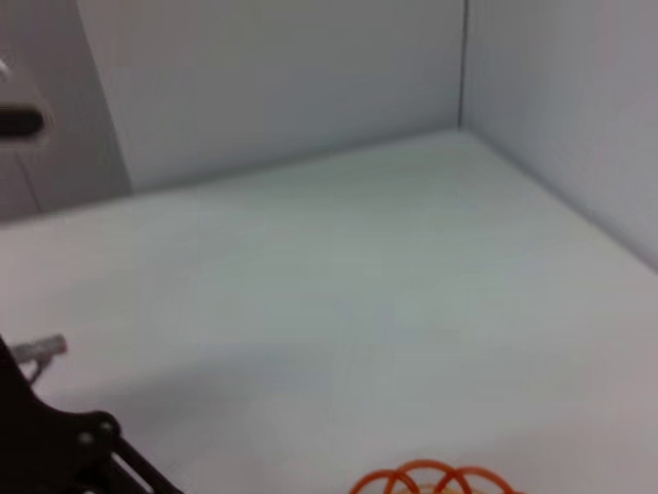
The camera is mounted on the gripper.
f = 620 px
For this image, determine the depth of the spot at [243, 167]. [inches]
Around 27.7 in.
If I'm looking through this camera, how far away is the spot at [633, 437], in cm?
Around 37.3 cm.
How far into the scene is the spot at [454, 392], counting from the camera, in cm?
Around 41.1 cm.
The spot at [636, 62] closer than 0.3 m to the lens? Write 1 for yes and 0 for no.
0
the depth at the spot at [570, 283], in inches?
Around 19.4 in.
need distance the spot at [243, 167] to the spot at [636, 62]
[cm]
Around 40.6 cm.
